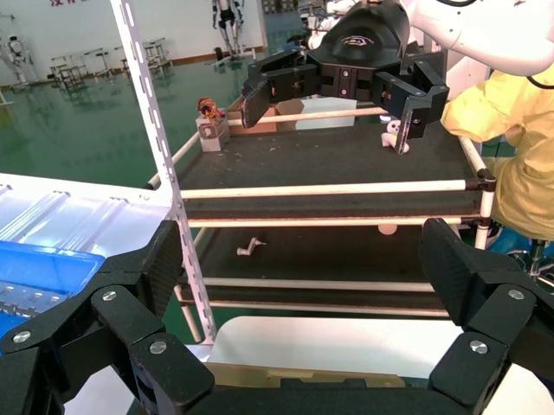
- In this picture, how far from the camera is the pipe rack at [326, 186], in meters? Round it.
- 1.16m
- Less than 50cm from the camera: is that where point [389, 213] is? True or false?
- false
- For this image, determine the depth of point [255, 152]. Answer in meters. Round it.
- 1.54m
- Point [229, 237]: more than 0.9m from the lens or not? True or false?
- true
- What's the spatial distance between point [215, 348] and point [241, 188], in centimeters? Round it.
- 65cm
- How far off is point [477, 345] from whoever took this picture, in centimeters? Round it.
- 8cm
